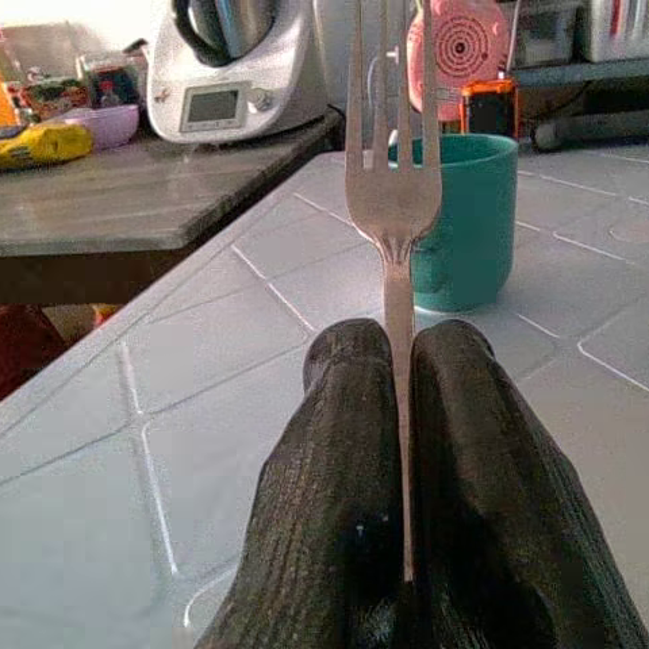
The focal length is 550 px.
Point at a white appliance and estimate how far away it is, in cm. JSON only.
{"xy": [265, 93], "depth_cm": 83.0}
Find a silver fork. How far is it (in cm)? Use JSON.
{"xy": [395, 203], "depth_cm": 12.7}
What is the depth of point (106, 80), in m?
1.086
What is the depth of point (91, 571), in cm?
18.9
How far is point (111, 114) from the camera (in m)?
1.004
